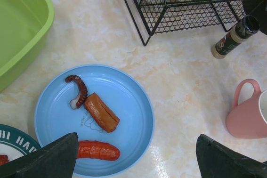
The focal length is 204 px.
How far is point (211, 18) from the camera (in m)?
0.530
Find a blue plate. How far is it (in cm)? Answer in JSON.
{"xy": [130, 99], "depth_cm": 39.0}
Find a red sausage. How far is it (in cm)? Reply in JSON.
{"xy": [98, 150], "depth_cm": 32.4}
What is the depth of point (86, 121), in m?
0.358
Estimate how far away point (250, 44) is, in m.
0.542
